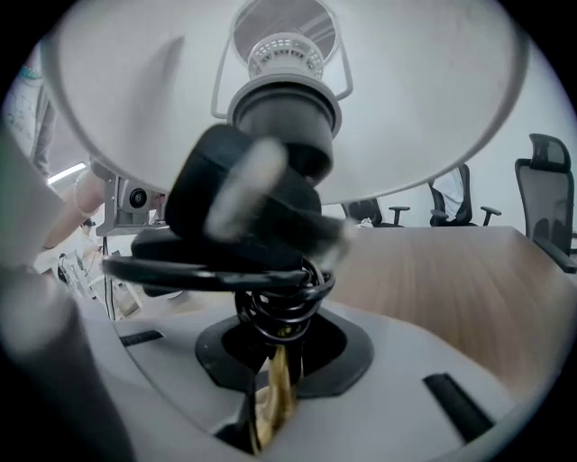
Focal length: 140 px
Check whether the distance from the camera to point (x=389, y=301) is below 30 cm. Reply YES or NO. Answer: YES
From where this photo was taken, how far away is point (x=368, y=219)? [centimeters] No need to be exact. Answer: 139 cm
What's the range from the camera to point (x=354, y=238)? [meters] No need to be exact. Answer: 0.48 m
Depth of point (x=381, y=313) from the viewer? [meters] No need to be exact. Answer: 0.18 m
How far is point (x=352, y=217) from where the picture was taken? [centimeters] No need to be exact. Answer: 141 cm
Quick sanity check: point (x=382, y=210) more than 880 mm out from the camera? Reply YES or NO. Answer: YES
